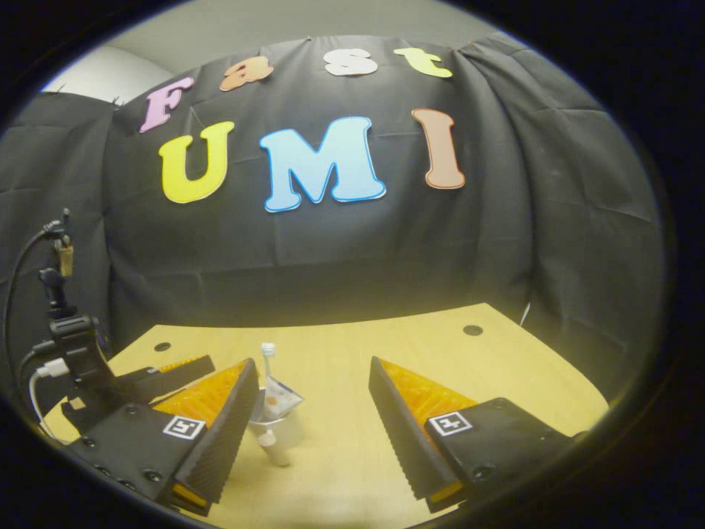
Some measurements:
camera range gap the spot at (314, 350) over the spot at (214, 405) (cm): 45
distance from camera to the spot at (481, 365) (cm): 41
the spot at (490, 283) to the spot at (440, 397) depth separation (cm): 61
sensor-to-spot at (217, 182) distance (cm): 62
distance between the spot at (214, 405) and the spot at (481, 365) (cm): 49
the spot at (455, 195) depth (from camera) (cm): 64
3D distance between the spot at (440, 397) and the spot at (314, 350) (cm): 48
